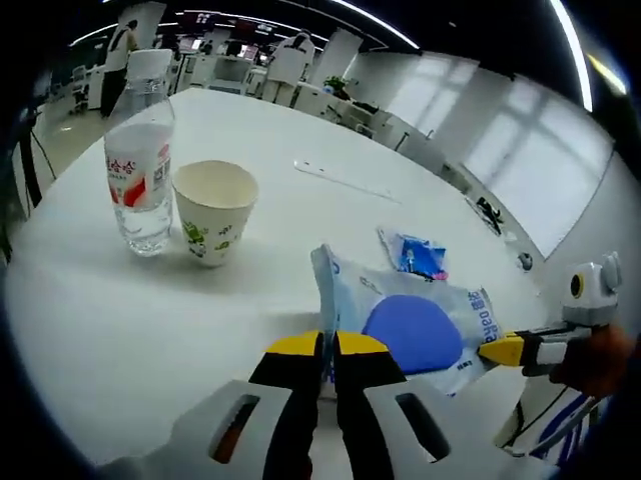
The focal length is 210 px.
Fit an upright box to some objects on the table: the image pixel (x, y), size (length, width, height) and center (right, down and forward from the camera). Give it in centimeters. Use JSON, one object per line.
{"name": "white paper cup", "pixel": [215, 200], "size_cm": [7.1, 6.1, 8.1], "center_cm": [-9.9, -1.9, 17.3]}

